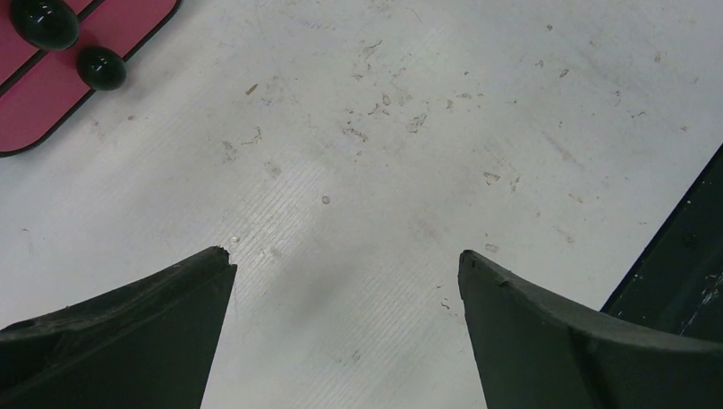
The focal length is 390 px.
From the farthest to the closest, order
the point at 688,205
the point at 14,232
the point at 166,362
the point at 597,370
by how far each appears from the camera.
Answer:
the point at 688,205, the point at 14,232, the point at 166,362, the point at 597,370

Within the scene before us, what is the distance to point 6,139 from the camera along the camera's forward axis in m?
0.26

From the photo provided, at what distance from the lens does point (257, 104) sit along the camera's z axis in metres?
0.32

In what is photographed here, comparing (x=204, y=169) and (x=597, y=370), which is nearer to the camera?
(x=597, y=370)

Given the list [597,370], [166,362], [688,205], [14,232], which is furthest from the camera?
[688,205]

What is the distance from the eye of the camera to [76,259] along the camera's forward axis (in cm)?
28.9

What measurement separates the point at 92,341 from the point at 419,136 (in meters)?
0.29

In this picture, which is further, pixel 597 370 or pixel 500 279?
pixel 500 279

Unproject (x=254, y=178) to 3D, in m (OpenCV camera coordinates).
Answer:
(-0.086, -0.021, 0.312)

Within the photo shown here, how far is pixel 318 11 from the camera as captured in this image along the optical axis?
0.33 m

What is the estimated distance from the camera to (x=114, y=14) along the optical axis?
0.27 m

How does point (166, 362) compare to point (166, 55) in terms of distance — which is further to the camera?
point (166, 55)

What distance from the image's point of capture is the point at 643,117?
359 millimetres

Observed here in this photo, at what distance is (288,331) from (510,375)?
233mm

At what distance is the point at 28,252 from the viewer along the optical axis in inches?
11.24

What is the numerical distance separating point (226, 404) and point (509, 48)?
1.255ft

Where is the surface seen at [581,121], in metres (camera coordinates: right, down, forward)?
(0.198, -0.075, 0.351)

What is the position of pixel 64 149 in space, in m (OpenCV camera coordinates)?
(-0.232, -0.043, 0.297)

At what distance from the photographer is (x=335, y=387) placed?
0.990 ft

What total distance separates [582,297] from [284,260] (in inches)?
10.05

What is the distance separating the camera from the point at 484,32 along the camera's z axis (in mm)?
350

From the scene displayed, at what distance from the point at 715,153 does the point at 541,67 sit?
184 mm

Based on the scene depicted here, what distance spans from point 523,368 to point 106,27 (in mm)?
322
